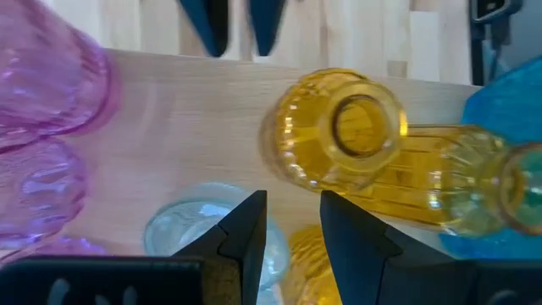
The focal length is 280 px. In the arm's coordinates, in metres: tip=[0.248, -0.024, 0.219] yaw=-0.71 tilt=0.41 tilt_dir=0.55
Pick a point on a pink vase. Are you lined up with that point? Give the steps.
Pink vase: pixel (57, 84)
Where the gripper would land: (270, 186)
Error right in the image ≈ -0.103 m
Error up in the image ≈ 0.050 m
Image right, in the arm's axes = (cos(yaw), sin(yaw)) = (cos(-0.71), sin(-0.71)) = (0.758, -0.652)
Image up, in the arm's axes = (-sin(yaw), cos(yaw)) = (0.652, 0.758)
Move = error right × image right + error up × image up = -0.103 × (0.758, -0.652) + 0.050 × (0.652, 0.758) = (-0.045, 0.105) m
Target = tip + move = (0.248, -0.024) + (-0.045, 0.105) = (0.203, 0.081) m
Length of the move = √((-0.045)² + 0.105²) = 0.114 m
Lined up (within 0.02 m)? 0.114 ≥ 0.02, so no
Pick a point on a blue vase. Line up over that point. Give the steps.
Blue vase: pixel (503, 108)
Where the gripper would land: (270, 186)
Error right in the image ≈ 0.151 m
Error up in the image ≈ 0.052 m
Image right, in the arm's axes = (cos(yaw), sin(yaw)) = (cos(-0.71), sin(-0.71)) = (0.758, -0.652)
Image up, in the arm's axes = (-sin(yaw), cos(yaw)) = (0.652, 0.758)
Move = error right × image right + error up × image up = 0.151 × (0.758, -0.652) + 0.052 × (0.652, 0.758) = (0.148, -0.059) m
Target = tip + move = (0.248, -0.024) + (0.148, -0.059) = (0.396, -0.083) m
Length of the move = √(0.148² + (-0.059)²) = 0.159 m
Lined up already (within 0.02 m)? 0.159 ≥ 0.02, so no
